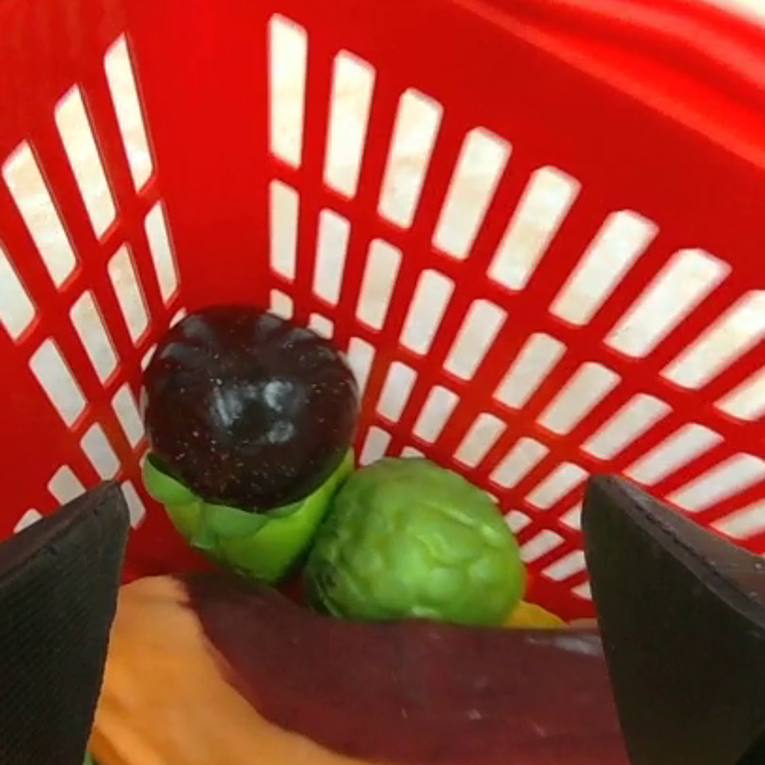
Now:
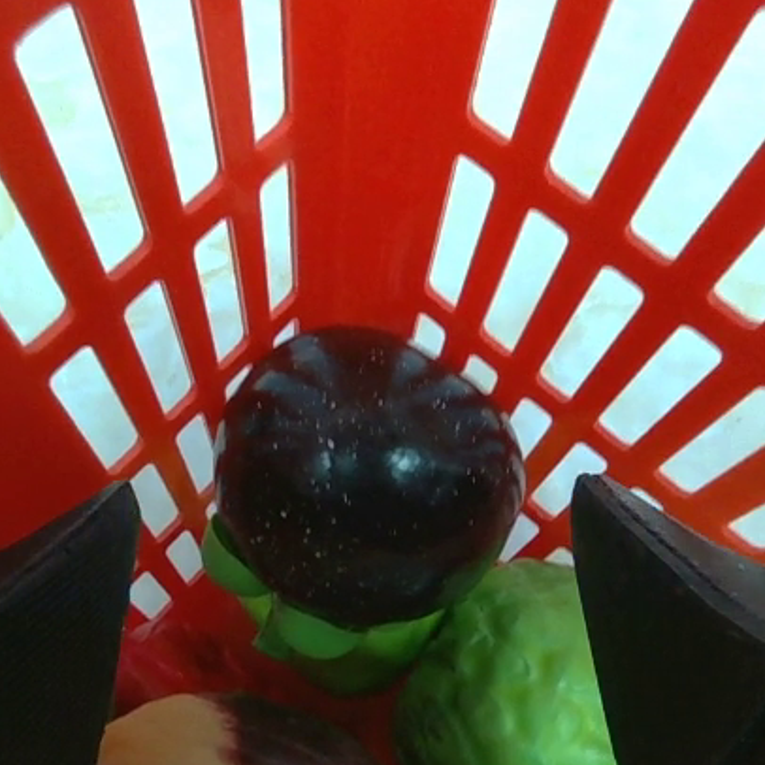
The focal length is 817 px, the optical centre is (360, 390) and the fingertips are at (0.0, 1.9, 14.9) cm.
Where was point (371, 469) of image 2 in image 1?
[248, 394]
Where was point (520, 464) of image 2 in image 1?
[359, 384]
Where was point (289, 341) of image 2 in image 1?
[181, 321]
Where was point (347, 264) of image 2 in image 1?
[212, 262]
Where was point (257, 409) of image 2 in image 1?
[166, 370]
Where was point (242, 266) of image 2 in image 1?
[140, 273]
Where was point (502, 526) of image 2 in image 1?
[346, 422]
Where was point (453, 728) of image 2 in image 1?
[342, 575]
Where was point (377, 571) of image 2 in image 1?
[265, 462]
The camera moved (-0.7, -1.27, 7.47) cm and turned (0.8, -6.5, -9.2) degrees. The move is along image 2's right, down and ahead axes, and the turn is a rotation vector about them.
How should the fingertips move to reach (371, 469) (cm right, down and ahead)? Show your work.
Same point in image 1: (248, 394)
Lens distortion: small
Corrected for the turn = (248, 394) rotated by (-0.8, 6.5, 9.2) degrees = (341, 395)
Shift in y = 395 − 469 = -74 px
Pixels from centre = 395 − 390 = 5 px
Depth = (focal length × move down − pixels from centre × move ahead) / shift = (817 × (-1.27) − 5 × 7.47) / (-74) = (-1037.59 − 37.35) / (-74) = -1074.94 / (-74) = 14.5 cm
Right of the camera = (x − centre x) × depth / focal length = (371 − 360) × 14.5 / 817 = 0.2 cm
Down from the camera = (y − centre y) × depth / focal length = (469 − 390) × 14.5 / 817 = 1.4 cm
From the fingertips = (right, down, depth) − fingertips = (0.2, 1.4, 14.5) − (0.0, 1.9, 14.9) = (0.2, -0.5, -0.4) cm
Between the fingers? yes
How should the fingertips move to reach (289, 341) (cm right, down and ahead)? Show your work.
Same point in image 1: (181, 321)
Lens distortion: small
Corrected for the turn = (181, 321) rotated by (-0.8, 6.5, 9.2) degrees = (288, 314)
Shift in y = 314 − 341 = -27 px
Pixels from centre = 314 − 390 = -76 px
Depth = (focal length × move down − pixels from centre × move ahead) / shift = (817 × (-1.27) − (-76) × 7.47) / (-27) = (-1037.59 − (-567.72)) / (-27) = -469.87 / (-27) = 17.4 cm
Right of the camera = (x − centre x) × depth / focal length = (289 − 360) × 17.4 / 817 = -1.5 cm
Down from the camera = (y − centre y) × depth / focal length = (341 − 390) × 17.4 / 817 = -1.0 cm
From the fingertips = (right, down, depth) − fingertips = (-1.5, -1.0, 17.4) − (0.0, 1.9, 14.9) = (-1.5, -2.9, 2.5) cm
Between the fingers? no
